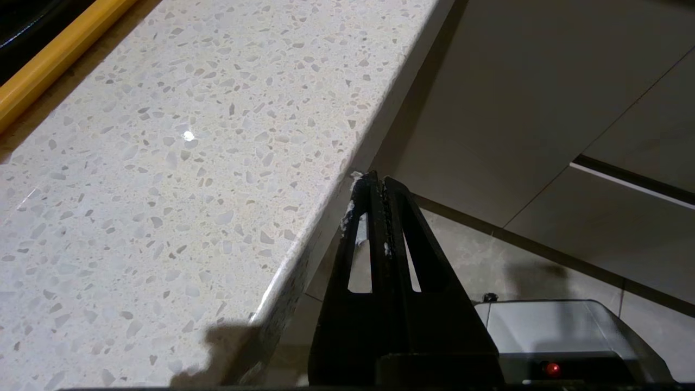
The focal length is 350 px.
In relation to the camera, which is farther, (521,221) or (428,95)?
(521,221)

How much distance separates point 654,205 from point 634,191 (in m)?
0.048

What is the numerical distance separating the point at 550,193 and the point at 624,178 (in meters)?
0.137

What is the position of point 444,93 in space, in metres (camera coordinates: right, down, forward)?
(0.177, -0.178, 0.612)

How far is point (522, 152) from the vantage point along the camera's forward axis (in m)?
0.644

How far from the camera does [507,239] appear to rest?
99.6cm

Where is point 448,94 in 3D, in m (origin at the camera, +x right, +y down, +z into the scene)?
(0.182, -0.176, 0.608)

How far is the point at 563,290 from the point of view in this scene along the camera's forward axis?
0.924 m

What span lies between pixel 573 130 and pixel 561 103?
0.061 meters

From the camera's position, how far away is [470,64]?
53.5cm

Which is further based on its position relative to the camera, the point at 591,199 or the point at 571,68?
the point at 591,199

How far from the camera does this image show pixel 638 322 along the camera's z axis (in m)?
0.874

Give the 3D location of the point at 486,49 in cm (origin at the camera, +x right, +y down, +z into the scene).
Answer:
(20.5, -21.0, 50.0)

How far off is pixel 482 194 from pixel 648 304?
557 millimetres

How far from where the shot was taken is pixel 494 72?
0.526 metres

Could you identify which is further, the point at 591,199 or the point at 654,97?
the point at 591,199

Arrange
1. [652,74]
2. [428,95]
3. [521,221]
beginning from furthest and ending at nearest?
[521,221] → [428,95] → [652,74]

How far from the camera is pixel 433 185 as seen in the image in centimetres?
89.7

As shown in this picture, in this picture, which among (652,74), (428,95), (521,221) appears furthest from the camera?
(521,221)

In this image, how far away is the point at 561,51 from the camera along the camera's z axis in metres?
0.451

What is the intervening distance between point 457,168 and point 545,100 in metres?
0.275

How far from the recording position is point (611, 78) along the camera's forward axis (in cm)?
45.1

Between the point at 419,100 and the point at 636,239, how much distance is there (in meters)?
0.537
